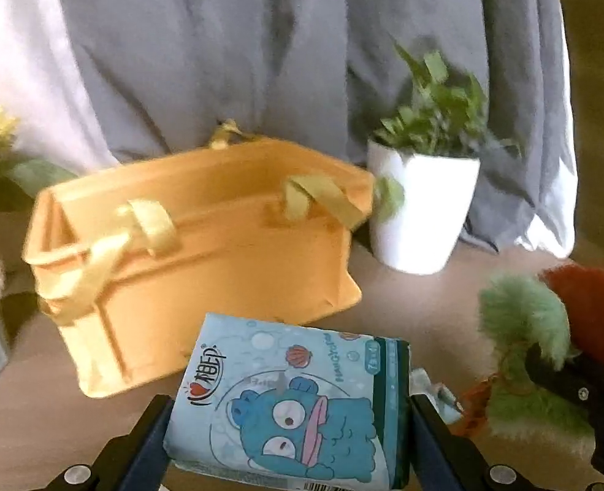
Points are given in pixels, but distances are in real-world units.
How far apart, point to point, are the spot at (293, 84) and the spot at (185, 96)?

0.125 m

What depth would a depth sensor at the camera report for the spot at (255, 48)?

0.422 m

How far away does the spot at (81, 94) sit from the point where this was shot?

0.398 m

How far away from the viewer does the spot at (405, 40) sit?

0.437 m

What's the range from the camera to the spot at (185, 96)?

0.398 m

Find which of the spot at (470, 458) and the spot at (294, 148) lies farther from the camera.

The spot at (294, 148)

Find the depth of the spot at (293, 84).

0.421 m

